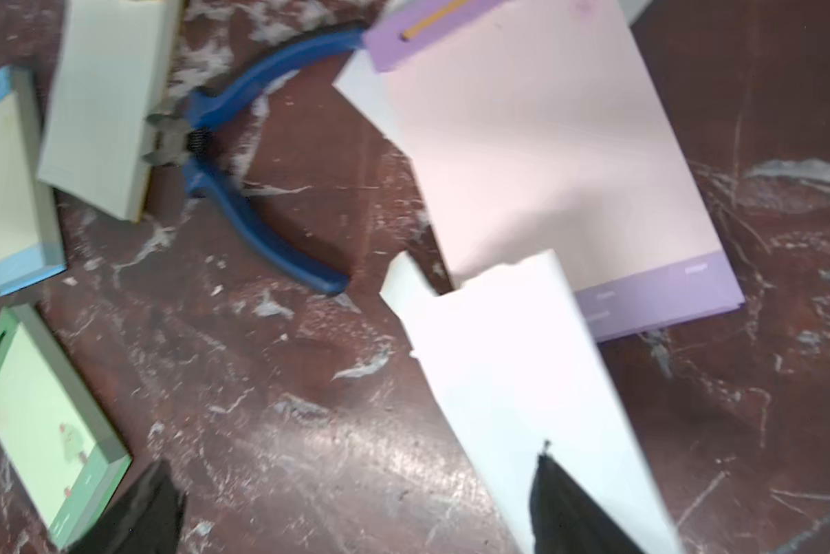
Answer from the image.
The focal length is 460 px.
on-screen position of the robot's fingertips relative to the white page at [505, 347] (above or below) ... Below.
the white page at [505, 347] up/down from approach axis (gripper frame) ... 3.4 centimetres down.
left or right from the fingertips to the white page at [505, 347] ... Right.
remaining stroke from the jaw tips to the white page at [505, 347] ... 7.8 centimetres.
